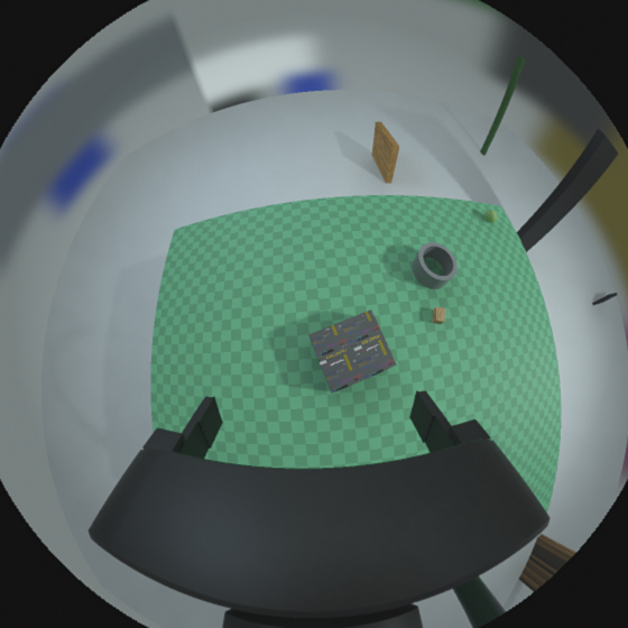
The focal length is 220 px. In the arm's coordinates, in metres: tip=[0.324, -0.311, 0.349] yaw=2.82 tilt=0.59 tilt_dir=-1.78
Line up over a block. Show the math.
Block: at (439, 315)
Going straight down, the gripper lands at: (327, 390)
Gap right in the picture ≈ 0.239 m
Gap up in the picture ≈ 0.130 m
Picture right, in the arm's axes = (cos(yaw), sin(yaw)) = (cos(2.82), sin(2.82)) = (-0.949, 0.316)
Picture up, in the arm's axes = (-sin(yaw), cos(yaw)) = (-0.316, -0.949)
Move = gap right × picture right + gap up × picture up = 0.239 × (-0.949, 0.316) + 0.130 × (-0.316, -0.949) = (-0.268, -0.048) m
Goal = tip + move = (0.324, -0.311) + (-0.268, -0.048) = (0.056, -0.359) m
Length of the move = √((-0.268)² + (-0.048)²) = 0.272 m
Lined up already (within 0.02 m)? 0.272 ≥ 0.02, so no
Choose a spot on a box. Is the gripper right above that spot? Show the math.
Box: at (352, 351)
Going straight down, the gripper lands at: (327, 390)
Gap right in the picture ≈ 0.046 m
Gap up in the picture ≈ 0.066 m
Picture right, in the arm's axes = (cos(yaw), sin(yaw)) = (cos(2.82), sin(2.82)) = (-0.949, 0.316)
Picture up, in the arm's axes = (-sin(yaw), cos(yaw)) = (-0.316, -0.949)
Move = gap right × picture right + gap up × picture up = 0.046 × (-0.949, 0.316) + 0.066 × (-0.316, -0.949) = (-0.065, -0.048) m
Goal = tip + move = (0.324, -0.311) + (-0.065, -0.048) = (0.259, -0.359) m
Length of the move = √((-0.065)² + (-0.048)²) = 0.081 m
Lined up (within 0.02 m)? 0.081 ≥ 0.02, so no
